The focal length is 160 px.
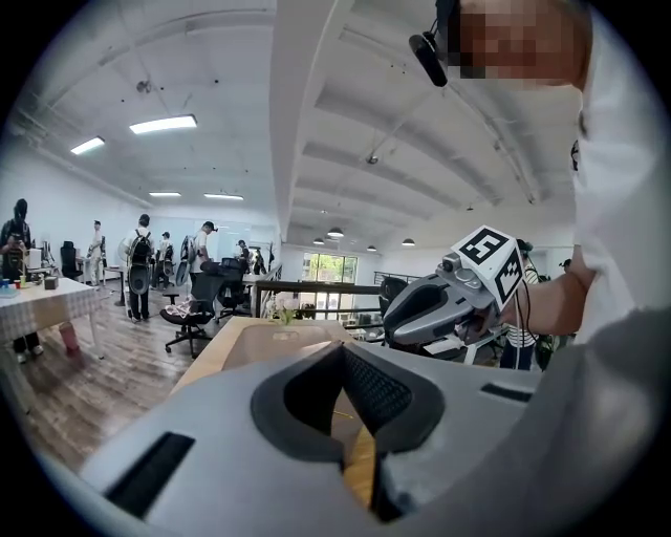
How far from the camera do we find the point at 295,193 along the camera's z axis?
4.822 metres

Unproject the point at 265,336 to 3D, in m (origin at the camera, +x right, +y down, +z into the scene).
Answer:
(-0.224, 0.224, 0.454)

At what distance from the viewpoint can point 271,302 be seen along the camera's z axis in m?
0.693

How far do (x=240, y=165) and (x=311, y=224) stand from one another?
116.60 inches

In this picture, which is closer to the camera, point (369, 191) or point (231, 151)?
point (231, 151)

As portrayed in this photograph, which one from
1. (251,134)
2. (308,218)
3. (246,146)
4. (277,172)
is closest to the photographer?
(277,172)

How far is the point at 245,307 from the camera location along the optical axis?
297.3 cm

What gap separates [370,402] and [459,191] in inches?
223.58

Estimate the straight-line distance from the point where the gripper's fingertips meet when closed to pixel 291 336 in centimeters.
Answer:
44.5

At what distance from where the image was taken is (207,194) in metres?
3.509

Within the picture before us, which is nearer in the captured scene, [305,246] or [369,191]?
[369,191]

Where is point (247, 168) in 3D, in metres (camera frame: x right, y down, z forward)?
(-2.420, -2.676, 3.612)

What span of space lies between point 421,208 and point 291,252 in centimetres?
505.0

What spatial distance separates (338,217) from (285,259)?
242.2 centimetres

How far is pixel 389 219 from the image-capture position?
5799 millimetres

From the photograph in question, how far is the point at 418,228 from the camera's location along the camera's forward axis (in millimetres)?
5989

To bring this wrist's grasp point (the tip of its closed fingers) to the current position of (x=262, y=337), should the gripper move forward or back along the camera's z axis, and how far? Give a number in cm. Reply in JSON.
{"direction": "forward", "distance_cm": 33.8}

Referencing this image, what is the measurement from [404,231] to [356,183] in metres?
3.030

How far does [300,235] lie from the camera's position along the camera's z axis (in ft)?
18.148

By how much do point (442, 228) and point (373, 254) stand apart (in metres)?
2.878

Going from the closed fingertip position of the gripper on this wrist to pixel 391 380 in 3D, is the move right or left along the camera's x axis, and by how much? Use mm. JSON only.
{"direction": "right", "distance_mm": 18}

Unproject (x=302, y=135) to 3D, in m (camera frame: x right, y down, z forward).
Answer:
(-0.682, -2.627, 2.634)

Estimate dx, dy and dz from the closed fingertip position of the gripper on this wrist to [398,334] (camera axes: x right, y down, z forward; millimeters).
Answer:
(65, 26, 59)

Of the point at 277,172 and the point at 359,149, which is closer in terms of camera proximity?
the point at 277,172

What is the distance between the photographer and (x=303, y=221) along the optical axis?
5488 millimetres

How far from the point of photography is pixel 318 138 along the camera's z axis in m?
2.733

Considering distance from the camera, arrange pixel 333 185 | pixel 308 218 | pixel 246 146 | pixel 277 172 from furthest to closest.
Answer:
pixel 308 218 > pixel 333 185 > pixel 246 146 > pixel 277 172
